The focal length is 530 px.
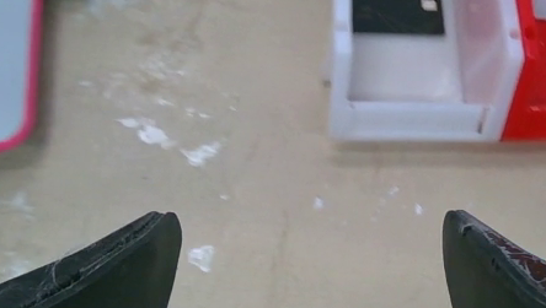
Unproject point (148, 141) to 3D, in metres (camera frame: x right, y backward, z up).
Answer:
(-0.084, -0.373, 0.009)

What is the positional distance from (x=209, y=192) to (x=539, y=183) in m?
0.239

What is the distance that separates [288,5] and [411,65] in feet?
0.345

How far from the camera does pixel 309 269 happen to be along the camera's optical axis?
1.159ft

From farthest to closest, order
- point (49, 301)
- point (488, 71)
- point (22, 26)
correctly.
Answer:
point (22, 26) > point (488, 71) > point (49, 301)

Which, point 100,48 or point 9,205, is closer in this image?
point 9,205

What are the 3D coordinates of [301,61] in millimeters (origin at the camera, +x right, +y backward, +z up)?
(22, -393, 69)

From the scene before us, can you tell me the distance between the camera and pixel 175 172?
14.50 inches

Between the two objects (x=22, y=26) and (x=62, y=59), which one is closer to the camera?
(x=22, y=26)

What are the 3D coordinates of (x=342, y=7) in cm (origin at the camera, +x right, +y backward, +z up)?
(4.3, -31.7, 8.9)

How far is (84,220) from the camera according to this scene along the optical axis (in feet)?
1.178

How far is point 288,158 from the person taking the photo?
37.3 centimetres

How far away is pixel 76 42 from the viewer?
1.284ft

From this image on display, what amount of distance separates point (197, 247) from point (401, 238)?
0.137 metres

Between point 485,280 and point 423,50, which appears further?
point 423,50

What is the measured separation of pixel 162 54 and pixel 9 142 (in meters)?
0.115

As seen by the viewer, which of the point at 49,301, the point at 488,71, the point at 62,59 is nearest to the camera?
the point at 49,301

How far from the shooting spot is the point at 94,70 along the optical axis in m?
0.386

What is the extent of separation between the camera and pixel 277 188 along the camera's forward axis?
367mm

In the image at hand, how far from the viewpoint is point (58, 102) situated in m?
0.379

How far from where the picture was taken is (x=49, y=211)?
14.16 inches

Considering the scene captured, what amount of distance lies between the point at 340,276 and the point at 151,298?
0.783ft

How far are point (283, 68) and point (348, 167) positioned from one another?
0.088 metres
